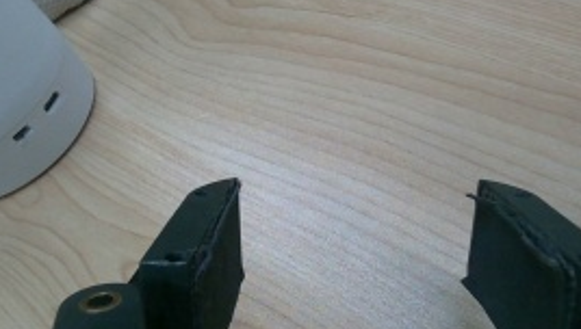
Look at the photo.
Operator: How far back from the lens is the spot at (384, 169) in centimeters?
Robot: roughly 15.1 cm
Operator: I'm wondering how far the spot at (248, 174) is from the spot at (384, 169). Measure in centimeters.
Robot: roughly 4.7 cm
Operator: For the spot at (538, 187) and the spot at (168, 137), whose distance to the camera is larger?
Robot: the spot at (168, 137)
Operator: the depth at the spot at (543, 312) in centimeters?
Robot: roughly 7.0 cm
